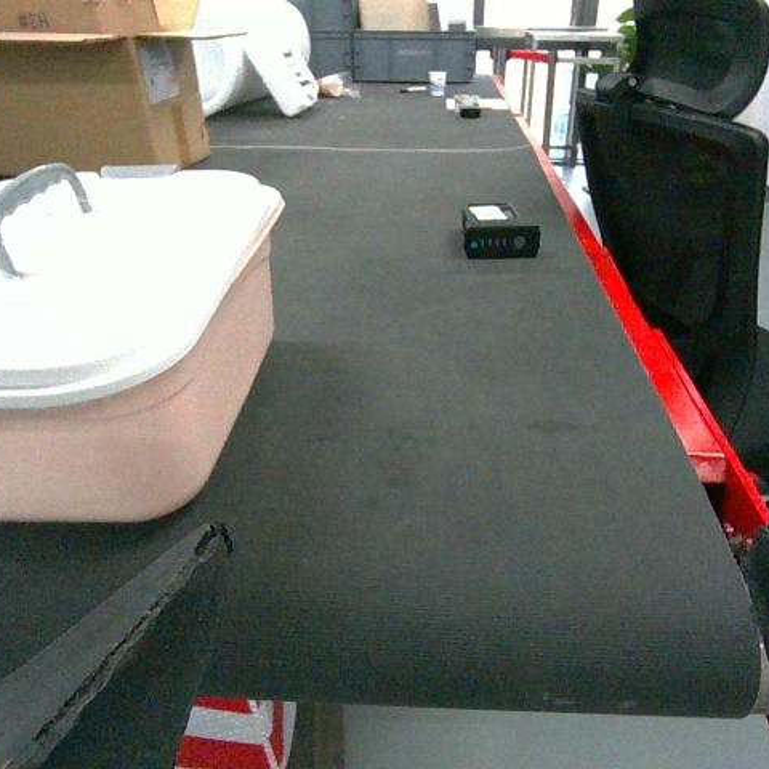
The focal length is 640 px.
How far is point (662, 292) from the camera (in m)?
1.128
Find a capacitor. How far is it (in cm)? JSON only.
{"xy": [502, 228], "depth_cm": 85.2}
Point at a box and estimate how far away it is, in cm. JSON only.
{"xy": [80, 455], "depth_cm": 36.2}
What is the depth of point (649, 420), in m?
0.524
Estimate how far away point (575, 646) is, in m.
0.357
